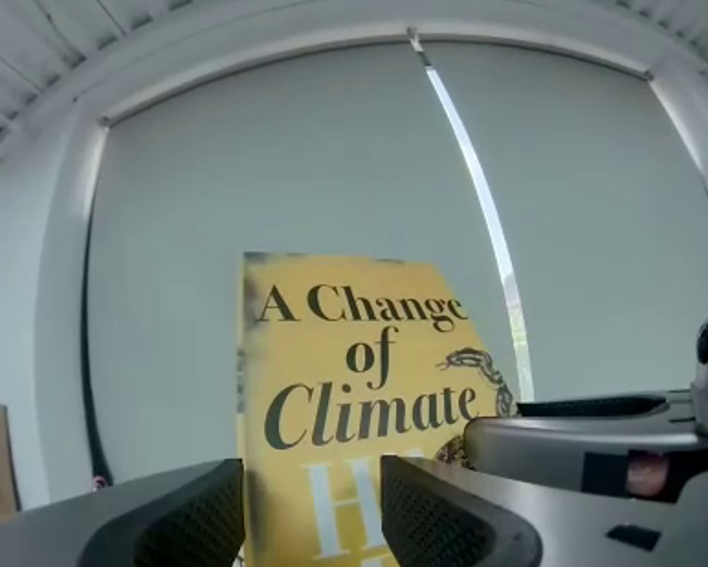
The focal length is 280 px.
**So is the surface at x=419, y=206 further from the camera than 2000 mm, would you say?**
no

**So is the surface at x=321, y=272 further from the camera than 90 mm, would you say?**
yes

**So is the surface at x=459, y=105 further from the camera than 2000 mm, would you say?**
no

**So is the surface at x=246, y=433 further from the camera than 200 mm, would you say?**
no

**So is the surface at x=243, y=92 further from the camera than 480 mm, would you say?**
yes

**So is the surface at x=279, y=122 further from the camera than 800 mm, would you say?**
yes

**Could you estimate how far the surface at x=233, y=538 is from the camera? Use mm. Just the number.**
62

